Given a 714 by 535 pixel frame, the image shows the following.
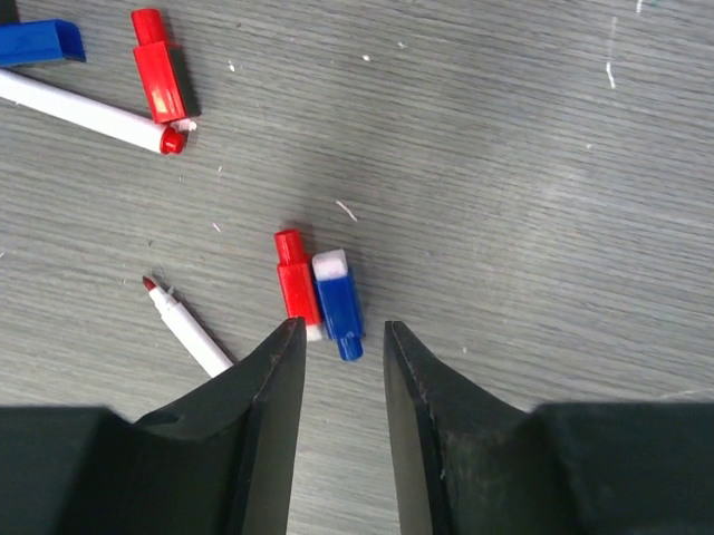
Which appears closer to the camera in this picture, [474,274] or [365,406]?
[474,274]

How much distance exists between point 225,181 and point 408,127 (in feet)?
0.219

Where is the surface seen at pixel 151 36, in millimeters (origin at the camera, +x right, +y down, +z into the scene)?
(-64, -72, 149)

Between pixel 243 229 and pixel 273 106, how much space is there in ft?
0.147

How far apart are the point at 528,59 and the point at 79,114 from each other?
14.8cm

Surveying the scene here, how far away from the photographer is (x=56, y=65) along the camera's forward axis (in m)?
0.162

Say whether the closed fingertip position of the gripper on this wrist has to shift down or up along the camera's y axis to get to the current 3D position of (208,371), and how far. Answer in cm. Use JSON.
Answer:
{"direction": "down", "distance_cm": 2.3}

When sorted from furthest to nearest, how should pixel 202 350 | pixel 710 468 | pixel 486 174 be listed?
1. pixel 202 350
2. pixel 486 174
3. pixel 710 468

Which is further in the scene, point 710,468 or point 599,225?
point 599,225

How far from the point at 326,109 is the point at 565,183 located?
8.4cm

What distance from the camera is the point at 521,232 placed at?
17.0 centimetres

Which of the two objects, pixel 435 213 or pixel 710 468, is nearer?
pixel 710 468

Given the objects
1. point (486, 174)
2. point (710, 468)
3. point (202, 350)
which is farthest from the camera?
point (202, 350)

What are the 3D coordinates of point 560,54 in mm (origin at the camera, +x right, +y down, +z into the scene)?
(64, -67, 152)

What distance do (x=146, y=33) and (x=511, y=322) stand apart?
0.518 ft

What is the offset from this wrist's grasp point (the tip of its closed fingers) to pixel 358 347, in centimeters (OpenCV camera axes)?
(0.5, 1.0, 3.1)

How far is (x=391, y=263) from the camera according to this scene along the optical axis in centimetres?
17.7

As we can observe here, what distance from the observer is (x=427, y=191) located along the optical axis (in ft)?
0.551

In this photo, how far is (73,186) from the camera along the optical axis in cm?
17.6

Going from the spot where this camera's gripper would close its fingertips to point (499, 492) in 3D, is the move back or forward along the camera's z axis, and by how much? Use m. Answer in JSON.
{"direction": "back", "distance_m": 0.103}

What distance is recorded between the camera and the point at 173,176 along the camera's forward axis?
0.173 m

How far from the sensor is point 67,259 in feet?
0.610

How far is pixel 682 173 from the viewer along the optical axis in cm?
16.0

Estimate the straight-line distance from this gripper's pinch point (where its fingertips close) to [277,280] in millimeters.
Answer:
44

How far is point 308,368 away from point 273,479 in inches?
3.94

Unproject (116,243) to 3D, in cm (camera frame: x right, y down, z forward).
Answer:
(-9.2, -0.9, 18.2)

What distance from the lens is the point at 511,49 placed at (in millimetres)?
152
